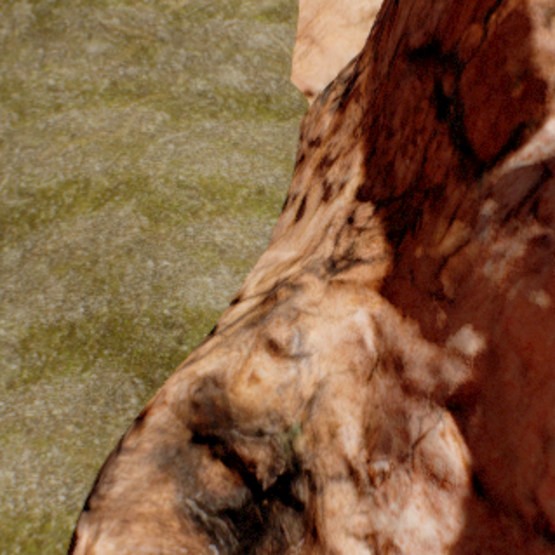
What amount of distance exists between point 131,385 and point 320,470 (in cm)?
405

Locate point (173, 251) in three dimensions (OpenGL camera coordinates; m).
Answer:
(-1.78, 0.42, -10.16)

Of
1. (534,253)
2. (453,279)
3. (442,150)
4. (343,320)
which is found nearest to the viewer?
(534,253)

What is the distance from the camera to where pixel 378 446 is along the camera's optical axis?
588cm

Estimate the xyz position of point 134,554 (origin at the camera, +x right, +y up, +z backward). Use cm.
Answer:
(-185, -368, -739)

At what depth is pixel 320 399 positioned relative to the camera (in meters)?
6.84

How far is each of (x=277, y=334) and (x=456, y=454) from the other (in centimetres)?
315

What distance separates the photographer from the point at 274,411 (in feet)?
23.8

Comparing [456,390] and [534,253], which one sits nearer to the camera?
[534,253]

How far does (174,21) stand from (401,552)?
1283cm

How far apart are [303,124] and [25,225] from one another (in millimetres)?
5993

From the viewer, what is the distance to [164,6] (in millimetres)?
14305

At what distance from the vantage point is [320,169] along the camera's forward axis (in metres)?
9.56

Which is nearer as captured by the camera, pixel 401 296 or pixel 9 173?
pixel 401 296

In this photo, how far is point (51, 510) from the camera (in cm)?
845

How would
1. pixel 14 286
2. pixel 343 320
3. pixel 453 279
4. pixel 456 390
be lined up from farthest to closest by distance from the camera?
pixel 14 286 → pixel 343 320 → pixel 453 279 → pixel 456 390

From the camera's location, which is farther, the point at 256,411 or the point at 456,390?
the point at 256,411

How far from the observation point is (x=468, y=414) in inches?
193

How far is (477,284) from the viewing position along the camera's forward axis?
5.12 meters

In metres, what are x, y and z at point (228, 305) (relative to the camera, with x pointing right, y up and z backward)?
(-0.76, -0.50, -9.49)

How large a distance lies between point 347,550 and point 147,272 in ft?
19.7

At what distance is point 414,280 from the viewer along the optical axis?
6148 mm

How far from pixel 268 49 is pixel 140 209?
217 inches
